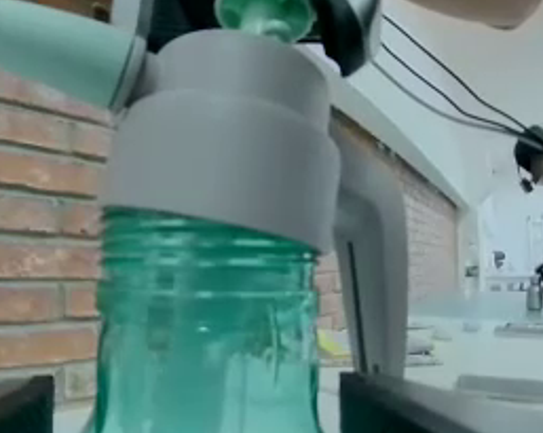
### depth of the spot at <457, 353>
666mm

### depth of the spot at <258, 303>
64mm

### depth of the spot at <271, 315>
65mm

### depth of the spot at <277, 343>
66mm

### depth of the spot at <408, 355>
637mm

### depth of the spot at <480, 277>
1927mm

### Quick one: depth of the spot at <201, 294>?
60mm

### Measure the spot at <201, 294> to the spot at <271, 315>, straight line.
15mm

